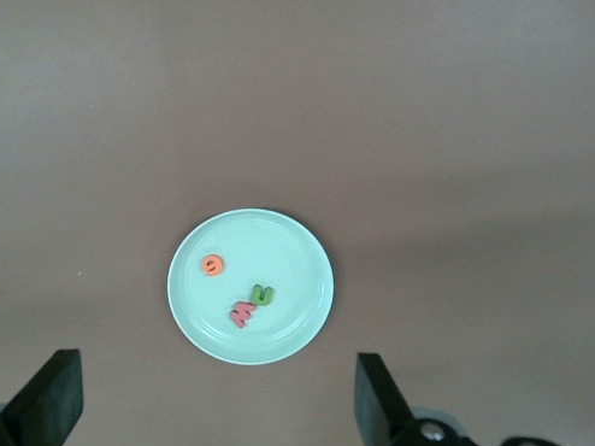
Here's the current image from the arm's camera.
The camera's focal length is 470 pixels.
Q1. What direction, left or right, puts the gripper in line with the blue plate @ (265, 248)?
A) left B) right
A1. B

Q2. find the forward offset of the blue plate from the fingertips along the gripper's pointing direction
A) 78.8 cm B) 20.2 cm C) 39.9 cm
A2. C

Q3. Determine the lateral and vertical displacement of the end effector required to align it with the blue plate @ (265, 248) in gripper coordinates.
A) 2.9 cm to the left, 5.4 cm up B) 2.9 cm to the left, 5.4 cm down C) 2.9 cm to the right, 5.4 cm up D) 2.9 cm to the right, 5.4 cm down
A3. D

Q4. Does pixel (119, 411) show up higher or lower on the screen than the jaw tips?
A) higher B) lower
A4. B

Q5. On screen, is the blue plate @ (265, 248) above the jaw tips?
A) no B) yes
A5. B

